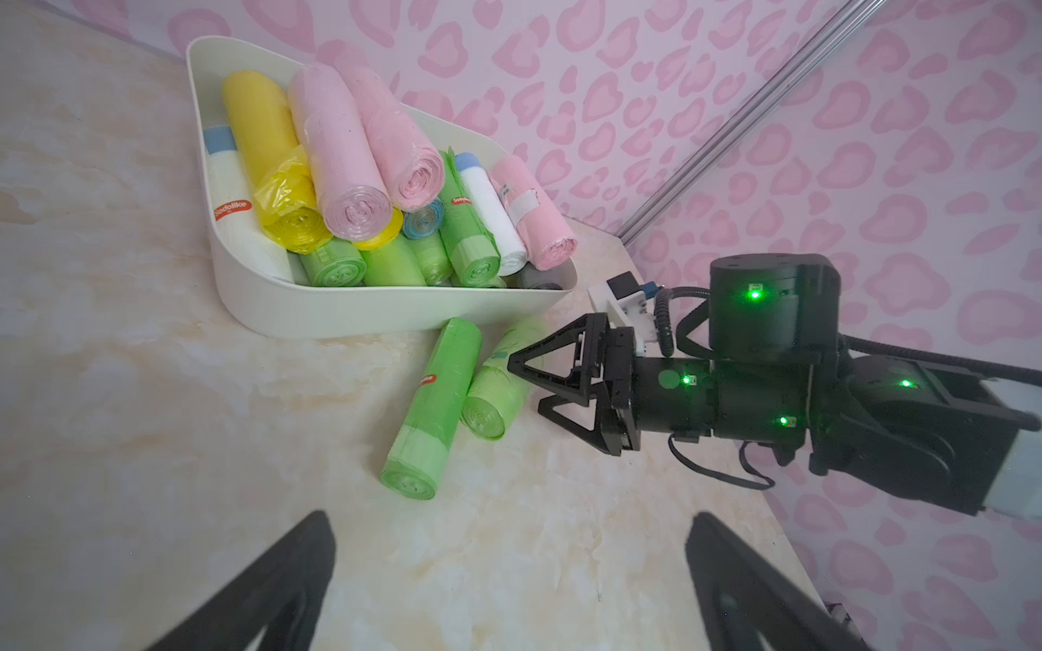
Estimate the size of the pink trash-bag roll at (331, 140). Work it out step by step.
Real span ≈ 13.5 cm
Opposite edges: (305, 66), (366, 239)
Apparent span = √((366 - 305)² + (239 - 66)²) = 183 px
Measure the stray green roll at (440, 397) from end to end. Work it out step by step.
Real span ≈ 14.7 cm
Opposite edges: (404, 495), (469, 322)
Apparent span = √((469 - 404)² + (495 - 322)²) = 185 px
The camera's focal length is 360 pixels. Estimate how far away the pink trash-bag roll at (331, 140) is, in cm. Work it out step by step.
Depth = focal length × real span / apparent span = 360 × 13.5 / 183 = 26.6 cm
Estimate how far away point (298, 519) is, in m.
0.228
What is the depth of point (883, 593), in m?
0.532
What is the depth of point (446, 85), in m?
0.498
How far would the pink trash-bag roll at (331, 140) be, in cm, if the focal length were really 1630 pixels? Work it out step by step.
Depth = focal length × real span / apparent span = 1630 × 13.5 / 183 = 120.2 cm
